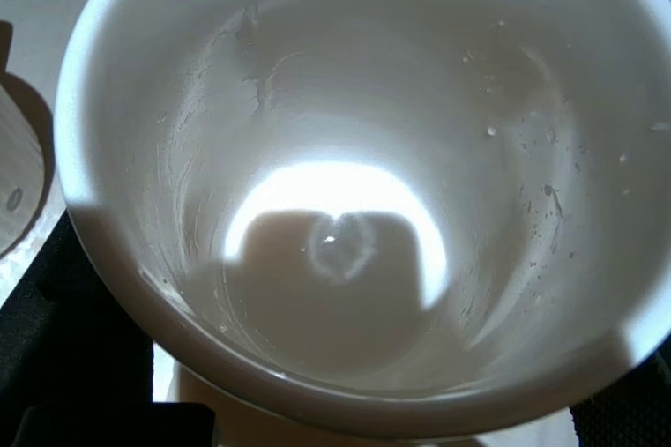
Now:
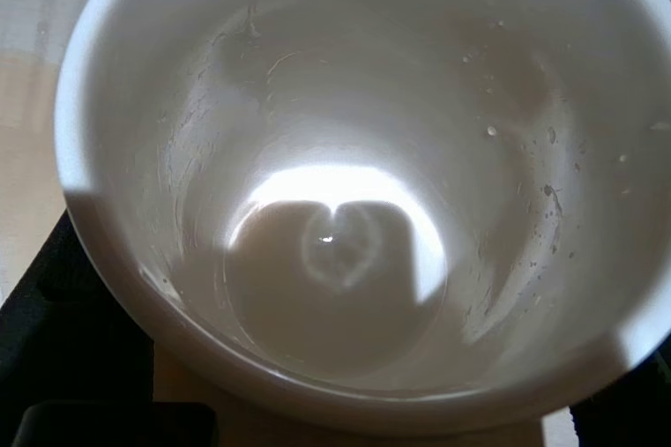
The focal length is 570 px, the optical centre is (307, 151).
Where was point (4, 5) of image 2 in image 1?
hidden
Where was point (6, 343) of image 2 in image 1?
on the gripper
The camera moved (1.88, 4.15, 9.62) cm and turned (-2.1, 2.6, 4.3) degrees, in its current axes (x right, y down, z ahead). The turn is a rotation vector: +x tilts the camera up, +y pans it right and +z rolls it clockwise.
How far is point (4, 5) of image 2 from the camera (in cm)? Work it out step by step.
Same point in image 1: hidden, so can't triangulate
Depth ≈ 19.1 cm
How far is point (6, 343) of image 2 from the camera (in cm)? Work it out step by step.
Same point in image 1: it moves with the camera, so can't triangulate
Depth ≈ 6.9 cm
